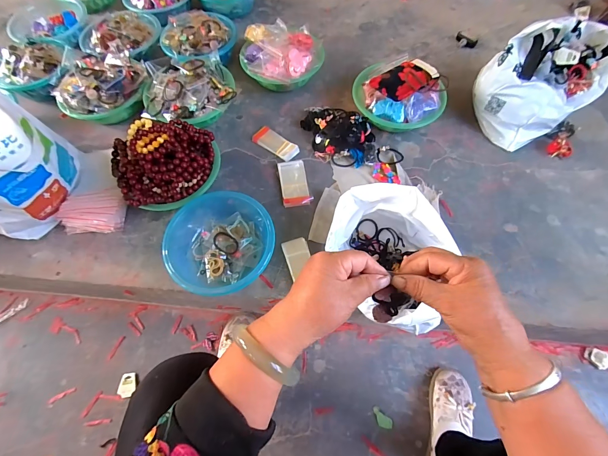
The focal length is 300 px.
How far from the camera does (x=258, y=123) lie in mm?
848

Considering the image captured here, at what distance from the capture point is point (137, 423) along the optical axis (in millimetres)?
300

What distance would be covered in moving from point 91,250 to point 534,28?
3.776ft

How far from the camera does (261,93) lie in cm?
90.5

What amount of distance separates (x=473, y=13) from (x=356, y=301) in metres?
1.360

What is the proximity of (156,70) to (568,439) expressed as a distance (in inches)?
40.50

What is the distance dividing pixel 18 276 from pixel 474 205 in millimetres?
1065

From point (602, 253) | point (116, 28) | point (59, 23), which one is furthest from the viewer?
point (59, 23)

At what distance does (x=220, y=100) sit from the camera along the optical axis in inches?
30.77

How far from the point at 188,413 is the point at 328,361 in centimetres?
56.4

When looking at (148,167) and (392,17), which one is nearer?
(148,167)

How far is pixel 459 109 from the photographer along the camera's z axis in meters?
0.863

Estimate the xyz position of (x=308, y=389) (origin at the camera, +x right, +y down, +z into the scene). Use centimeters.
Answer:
(1.0, 39.3, 72.9)

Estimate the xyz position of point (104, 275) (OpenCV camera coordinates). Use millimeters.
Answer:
(-446, 106, 668)

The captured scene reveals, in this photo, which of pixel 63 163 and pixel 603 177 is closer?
pixel 63 163

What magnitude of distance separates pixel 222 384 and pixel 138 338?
0.668 m

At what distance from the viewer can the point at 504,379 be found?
0.820 ft

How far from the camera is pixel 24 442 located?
2.274 ft

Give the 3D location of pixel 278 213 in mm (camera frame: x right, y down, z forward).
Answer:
(-62, -35, 724)

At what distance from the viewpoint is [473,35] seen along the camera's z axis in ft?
3.364

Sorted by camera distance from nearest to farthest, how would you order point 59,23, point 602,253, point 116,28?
1. point 602,253
2. point 116,28
3. point 59,23

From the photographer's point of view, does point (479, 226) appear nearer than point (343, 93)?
Yes

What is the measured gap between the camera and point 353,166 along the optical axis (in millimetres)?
772
